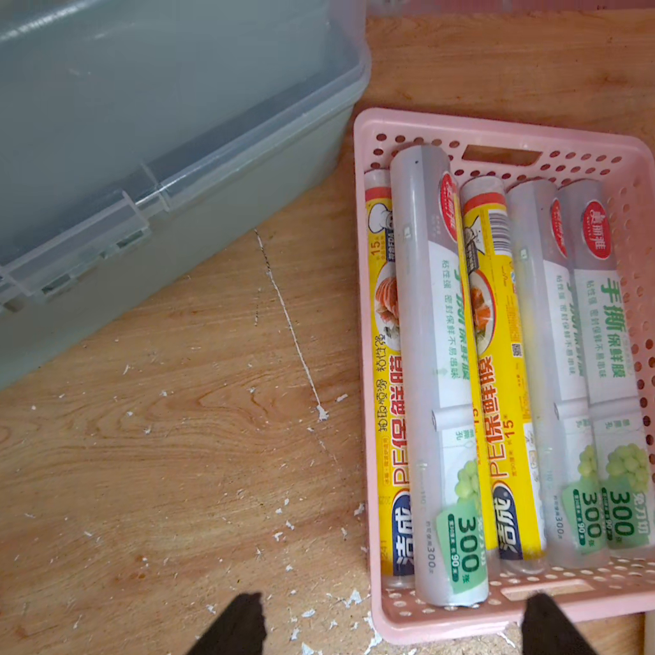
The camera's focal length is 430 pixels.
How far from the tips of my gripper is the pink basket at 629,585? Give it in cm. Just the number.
27.1
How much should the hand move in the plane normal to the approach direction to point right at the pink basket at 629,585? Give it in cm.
right by 16.5 and down by 16.6
